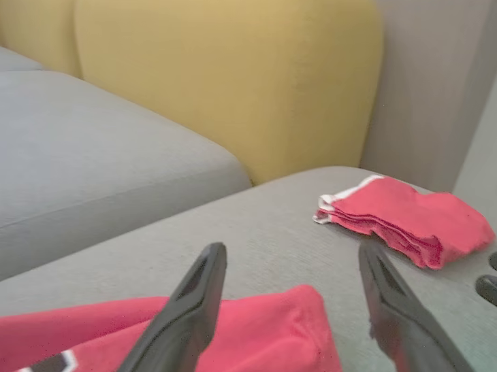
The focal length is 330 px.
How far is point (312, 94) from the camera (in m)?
0.666
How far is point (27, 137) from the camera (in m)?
0.602
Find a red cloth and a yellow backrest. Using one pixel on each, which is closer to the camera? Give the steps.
Red cloth: at (427, 226), depth ≈ 34.2 cm
Yellow backrest: at (239, 49), depth ≈ 64.0 cm
Depths: 34.2 < 64.0
Closer to the camera: red cloth
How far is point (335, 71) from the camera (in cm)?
68.8
